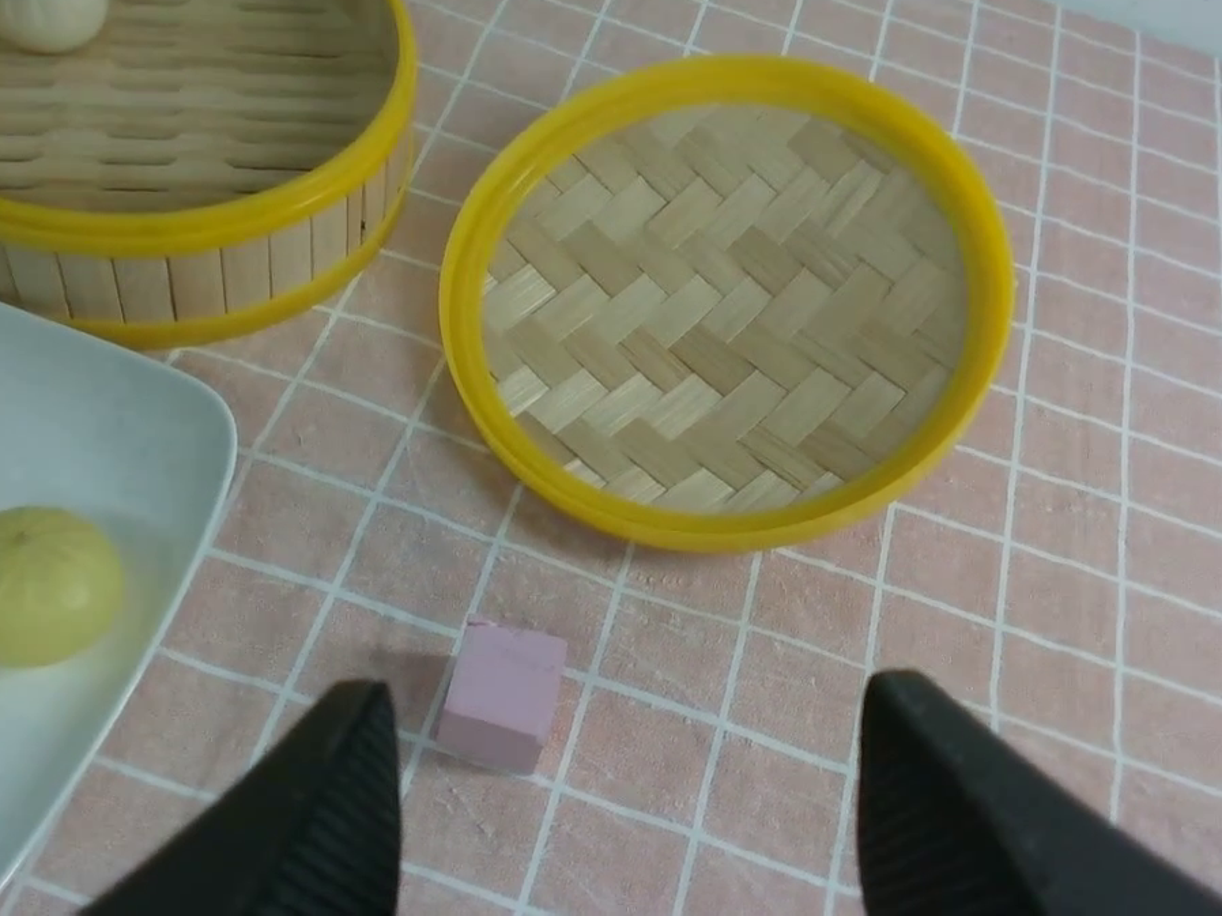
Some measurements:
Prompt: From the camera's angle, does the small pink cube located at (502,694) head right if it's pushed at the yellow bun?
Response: No.

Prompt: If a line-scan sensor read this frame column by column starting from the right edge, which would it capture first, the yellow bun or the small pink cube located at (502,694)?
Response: The small pink cube.

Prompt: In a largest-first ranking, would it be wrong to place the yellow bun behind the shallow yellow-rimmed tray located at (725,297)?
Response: No.

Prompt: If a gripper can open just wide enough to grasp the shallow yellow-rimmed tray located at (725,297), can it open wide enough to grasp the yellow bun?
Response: Yes.

